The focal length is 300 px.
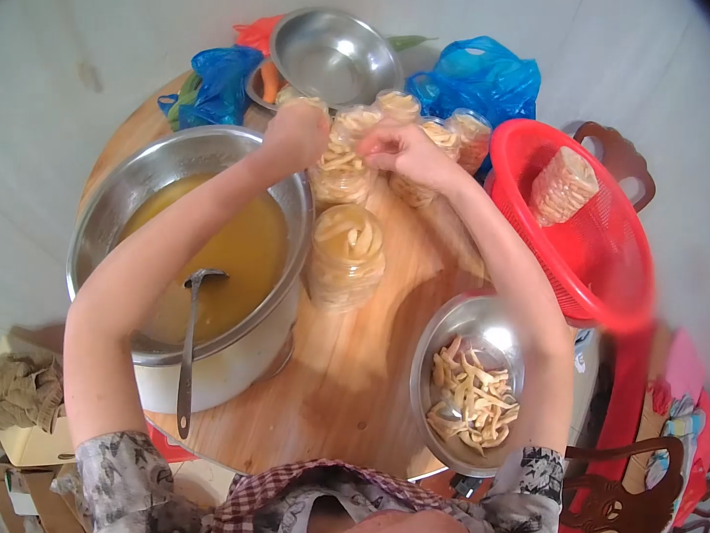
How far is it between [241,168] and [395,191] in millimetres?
378

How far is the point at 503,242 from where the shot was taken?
0.302 m

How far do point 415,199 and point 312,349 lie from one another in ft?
1.094

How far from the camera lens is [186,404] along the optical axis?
226mm

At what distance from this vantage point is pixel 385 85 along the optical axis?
2.007ft

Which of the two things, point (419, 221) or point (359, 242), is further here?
point (419, 221)

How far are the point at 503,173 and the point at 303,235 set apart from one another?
0.959 ft

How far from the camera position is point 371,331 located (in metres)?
0.462

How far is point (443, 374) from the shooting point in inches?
16.91

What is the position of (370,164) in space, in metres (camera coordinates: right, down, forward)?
(0.021, -0.131, 0.370)

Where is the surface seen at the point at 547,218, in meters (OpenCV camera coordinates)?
(0.404, -0.105, 0.524)

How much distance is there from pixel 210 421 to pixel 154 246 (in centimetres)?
30.4

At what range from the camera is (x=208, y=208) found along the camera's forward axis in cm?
23.8

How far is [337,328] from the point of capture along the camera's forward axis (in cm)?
45.7

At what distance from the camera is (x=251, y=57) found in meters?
0.585

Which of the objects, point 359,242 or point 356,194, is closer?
point 359,242

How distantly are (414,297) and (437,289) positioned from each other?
1.84 inches

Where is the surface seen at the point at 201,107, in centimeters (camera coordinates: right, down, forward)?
(-32.4, -35.4, 52.2)

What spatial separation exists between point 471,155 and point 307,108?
1.181ft

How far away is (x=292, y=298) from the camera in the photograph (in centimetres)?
44.1
